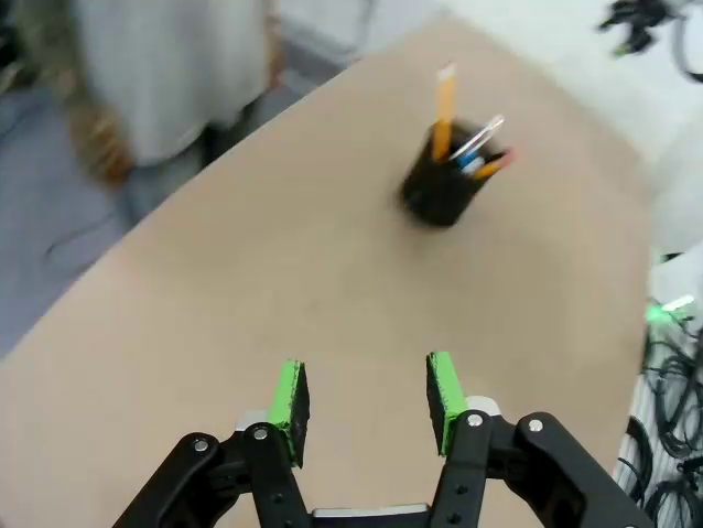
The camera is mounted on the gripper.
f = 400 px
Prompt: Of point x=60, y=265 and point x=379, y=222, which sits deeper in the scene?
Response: That would be point x=60, y=265.

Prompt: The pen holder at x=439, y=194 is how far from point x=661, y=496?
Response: Estimated: 69.5cm.

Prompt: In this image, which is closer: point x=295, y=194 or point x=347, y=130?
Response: Point x=295, y=194 is the nearer one.

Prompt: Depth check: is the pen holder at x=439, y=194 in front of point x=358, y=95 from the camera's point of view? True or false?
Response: True

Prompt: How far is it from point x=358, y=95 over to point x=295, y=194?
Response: Best guess: 21.0cm.

